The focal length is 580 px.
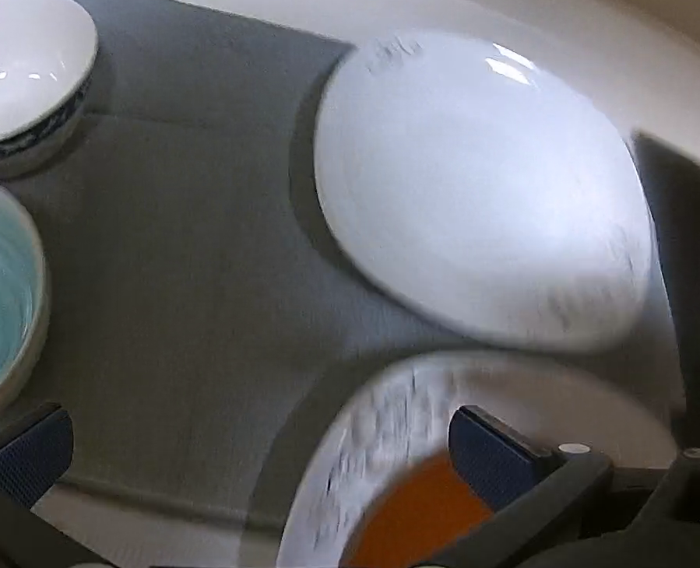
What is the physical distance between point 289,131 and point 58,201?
0.136m

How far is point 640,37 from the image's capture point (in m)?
0.507

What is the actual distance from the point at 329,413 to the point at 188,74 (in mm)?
224

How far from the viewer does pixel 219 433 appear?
24.3cm

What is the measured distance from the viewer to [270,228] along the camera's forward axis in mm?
297

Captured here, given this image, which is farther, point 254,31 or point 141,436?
point 254,31

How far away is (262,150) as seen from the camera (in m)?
0.319

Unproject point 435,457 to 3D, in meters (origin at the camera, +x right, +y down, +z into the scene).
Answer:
(0.037, 0.073, 0.237)

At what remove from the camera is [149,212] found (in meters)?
0.283

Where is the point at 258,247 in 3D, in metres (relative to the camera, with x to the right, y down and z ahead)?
(-0.046, -0.019, 0.290)

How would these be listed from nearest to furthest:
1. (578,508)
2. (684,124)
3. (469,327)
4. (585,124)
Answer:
(578,508) < (469,327) < (585,124) < (684,124)

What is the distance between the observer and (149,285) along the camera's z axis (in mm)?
266

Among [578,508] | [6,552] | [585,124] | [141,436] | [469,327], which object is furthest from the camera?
[585,124]

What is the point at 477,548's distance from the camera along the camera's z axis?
70mm

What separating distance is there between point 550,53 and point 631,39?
0.299ft

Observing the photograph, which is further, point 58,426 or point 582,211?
point 582,211

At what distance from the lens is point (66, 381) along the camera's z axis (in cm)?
23.7

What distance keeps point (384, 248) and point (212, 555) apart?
0.169 metres

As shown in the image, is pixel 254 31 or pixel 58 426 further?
pixel 254 31

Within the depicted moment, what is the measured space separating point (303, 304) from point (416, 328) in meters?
0.056

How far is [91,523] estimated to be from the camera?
0.214 metres

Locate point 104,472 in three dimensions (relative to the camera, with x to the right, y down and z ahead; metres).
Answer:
(-0.103, 0.082, 0.225)

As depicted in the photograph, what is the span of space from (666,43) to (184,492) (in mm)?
594
